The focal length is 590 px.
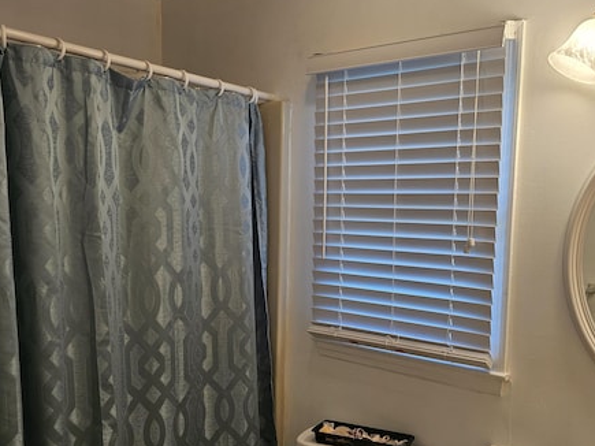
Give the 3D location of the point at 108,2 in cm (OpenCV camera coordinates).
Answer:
(-69, -81, 231)

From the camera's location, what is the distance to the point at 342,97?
1.89 m

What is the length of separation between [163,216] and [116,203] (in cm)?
14

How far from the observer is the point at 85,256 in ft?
5.34

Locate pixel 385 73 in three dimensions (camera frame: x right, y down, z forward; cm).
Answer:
(26, -45, 179)

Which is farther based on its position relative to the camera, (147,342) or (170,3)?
(170,3)

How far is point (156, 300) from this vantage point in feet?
5.81

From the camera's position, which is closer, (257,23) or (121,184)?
(121,184)

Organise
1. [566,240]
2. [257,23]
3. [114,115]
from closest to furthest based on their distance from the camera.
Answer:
[566,240], [114,115], [257,23]

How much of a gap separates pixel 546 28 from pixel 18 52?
130 cm

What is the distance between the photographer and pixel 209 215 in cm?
191

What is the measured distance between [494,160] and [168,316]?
104 centimetres

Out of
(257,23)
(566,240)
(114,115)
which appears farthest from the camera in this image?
(257,23)

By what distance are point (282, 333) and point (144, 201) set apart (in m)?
0.67

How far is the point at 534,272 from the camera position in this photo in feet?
4.92

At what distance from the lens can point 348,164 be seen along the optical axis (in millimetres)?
1877

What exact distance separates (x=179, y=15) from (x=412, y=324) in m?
1.52

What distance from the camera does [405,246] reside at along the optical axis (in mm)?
1743

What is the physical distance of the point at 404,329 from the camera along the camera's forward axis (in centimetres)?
175

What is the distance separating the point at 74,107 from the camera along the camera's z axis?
5.31ft

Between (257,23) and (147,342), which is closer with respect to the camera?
(147,342)

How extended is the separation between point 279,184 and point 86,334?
796 mm

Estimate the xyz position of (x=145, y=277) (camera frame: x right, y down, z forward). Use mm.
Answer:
(-441, 160, 1762)
